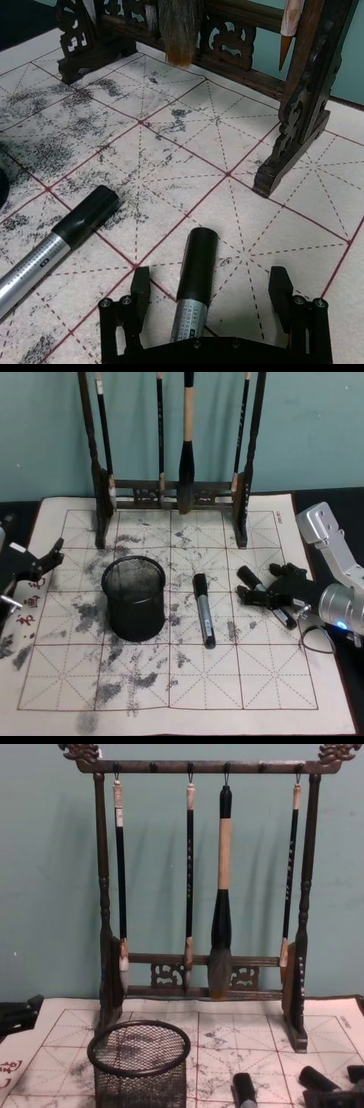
As seen in the photo, which lies farther from the camera: point column 276, row 292 or point column 157, row 315? Tell me briefly.

Point column 157, row 315, I'd say.

What distance separates the marker near column 199, row 255 from the camera? [cm] Tell me briefly.

Roughly 17.7 centimeters.

Say which is nearer to the lens: point column 363, row 24 or point column 110, row 77. Tell me briefly.

Point column 363, row 24, by the look of it.

Could you figure out which of point column 148, row 149 and point column 17, row 109 is farther away? Tell me briefly.

Probably point column 17, row 109.

